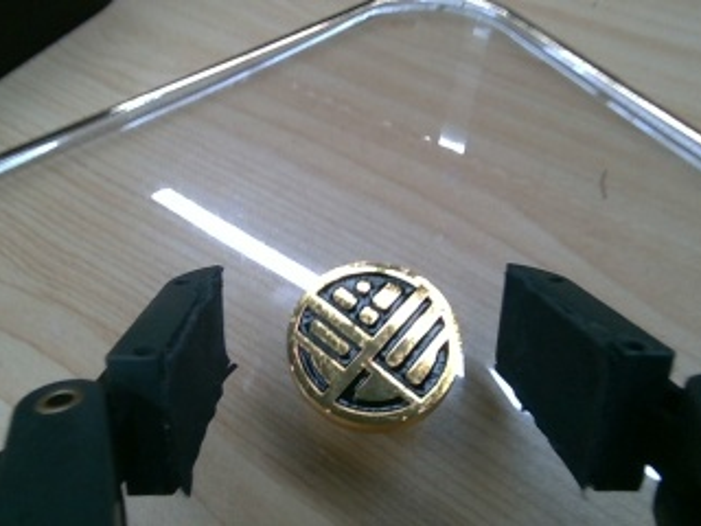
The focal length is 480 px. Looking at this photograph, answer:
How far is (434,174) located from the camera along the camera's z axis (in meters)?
0.151

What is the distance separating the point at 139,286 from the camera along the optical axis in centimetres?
13.0

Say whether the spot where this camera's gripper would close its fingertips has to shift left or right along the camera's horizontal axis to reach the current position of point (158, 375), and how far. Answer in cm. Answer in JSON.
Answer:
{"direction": "left", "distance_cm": 2.8}

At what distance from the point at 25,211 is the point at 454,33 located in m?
0.167

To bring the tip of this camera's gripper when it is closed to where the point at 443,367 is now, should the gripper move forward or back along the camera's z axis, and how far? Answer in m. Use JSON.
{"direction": "back", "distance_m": 0.023}

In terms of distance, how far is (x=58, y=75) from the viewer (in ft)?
0.584

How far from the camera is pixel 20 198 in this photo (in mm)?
146

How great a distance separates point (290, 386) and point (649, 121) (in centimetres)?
14.4

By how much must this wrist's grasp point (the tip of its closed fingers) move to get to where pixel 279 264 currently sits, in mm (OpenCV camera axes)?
(-22, -8, 21)

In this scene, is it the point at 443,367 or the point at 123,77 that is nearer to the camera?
the point at 443,367

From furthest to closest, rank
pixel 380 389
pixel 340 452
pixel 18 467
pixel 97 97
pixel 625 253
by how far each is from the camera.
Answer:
pixel 97 97 > pixel 625 253 > pixel 340 452 > pixel 380 389 > pixel 18 467

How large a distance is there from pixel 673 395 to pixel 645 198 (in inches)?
3.86

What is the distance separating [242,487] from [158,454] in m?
0.044

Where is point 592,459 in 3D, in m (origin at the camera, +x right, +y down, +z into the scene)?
(0.034, 0.028, 0.069)

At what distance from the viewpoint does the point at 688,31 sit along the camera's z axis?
0.620 ft

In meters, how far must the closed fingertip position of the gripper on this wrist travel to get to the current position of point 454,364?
0.031

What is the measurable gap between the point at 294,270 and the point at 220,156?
5.2cm

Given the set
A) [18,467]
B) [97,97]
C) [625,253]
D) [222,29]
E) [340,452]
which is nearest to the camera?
[18,467]

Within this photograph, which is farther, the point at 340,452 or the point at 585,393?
the point at 340,452

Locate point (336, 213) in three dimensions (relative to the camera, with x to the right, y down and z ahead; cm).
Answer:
(-0.4, -1.5, 14.3)

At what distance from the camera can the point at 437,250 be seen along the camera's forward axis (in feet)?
0.448

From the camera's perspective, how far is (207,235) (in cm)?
13.9

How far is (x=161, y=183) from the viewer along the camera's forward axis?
0.149m

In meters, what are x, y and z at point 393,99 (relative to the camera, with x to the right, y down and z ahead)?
(0.015, -0.058, 0.169)

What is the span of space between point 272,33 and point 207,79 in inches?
1.43

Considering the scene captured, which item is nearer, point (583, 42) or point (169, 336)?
point (169, 336)

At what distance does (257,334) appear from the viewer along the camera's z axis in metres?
0.123
